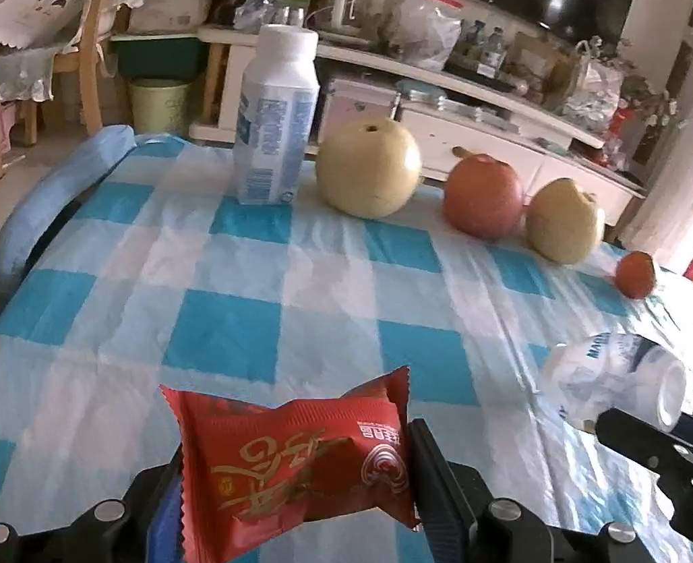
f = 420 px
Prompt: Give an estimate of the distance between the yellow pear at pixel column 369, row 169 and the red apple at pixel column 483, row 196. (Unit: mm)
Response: Close to 104 mm.

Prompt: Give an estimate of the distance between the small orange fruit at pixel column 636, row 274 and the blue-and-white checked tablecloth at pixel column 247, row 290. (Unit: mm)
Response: Close to 386 mm.

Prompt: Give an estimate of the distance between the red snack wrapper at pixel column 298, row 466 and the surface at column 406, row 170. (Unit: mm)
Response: Close to 253 mm.

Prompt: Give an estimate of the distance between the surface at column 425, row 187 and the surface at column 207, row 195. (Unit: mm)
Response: Close to 215 mm.

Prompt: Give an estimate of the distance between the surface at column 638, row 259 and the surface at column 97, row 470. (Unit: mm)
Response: Close to 482 mm.

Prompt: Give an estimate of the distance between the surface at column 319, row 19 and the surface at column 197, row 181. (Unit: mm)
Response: Close to 1083 mm.

